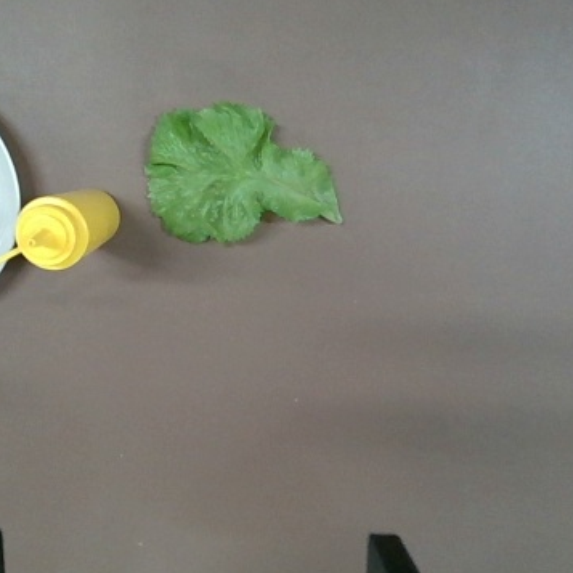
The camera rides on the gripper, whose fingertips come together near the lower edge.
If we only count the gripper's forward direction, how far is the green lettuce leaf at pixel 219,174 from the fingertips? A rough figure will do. 37 centimeters ahead.
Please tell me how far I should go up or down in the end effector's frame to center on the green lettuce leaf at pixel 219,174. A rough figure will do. Shift 14 centimeters up.
